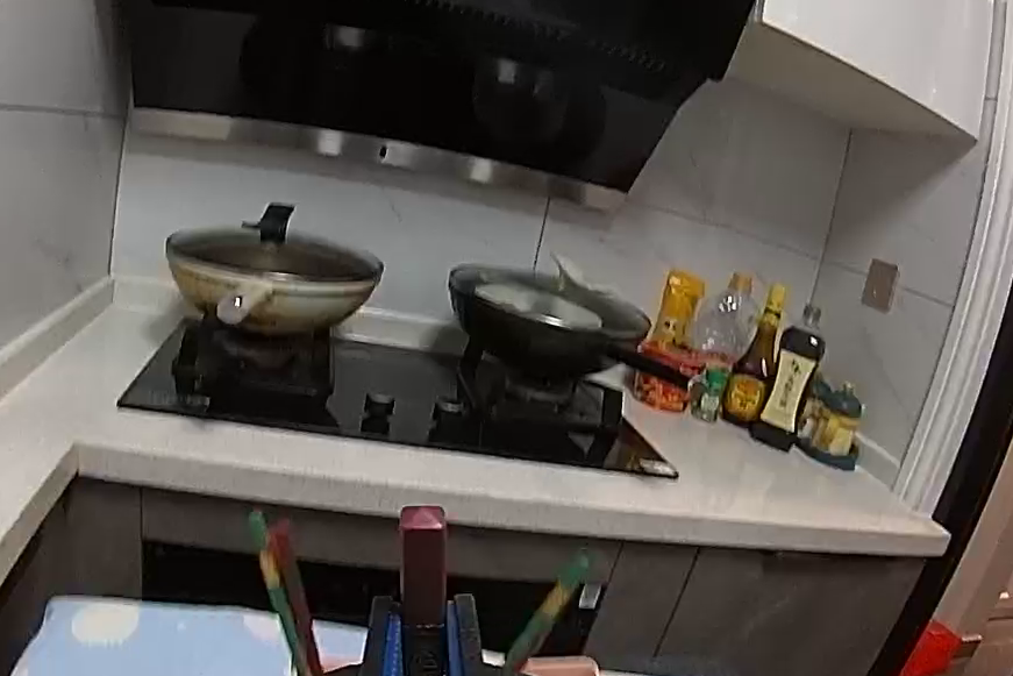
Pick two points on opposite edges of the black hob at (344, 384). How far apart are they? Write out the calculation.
Real size ≈ 71.7 cm
Endpoints: (150, 360), (626, 420)
Apparent size = √((626 − 150)² + (420 − 360)²) = 480 px
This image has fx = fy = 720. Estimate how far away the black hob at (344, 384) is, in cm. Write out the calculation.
Distance = focal length × real size ÷ apparent size = 720 × 71.7 ÷ 480 = 107.5 cm
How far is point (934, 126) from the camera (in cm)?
95.7
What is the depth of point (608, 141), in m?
1.12
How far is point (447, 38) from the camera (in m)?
0.99
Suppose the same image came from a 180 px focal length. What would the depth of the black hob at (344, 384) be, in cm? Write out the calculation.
Distance = focal length × real size ÷ apparent size = 180 × 71.7 ÷ 480 = 26.9 cm
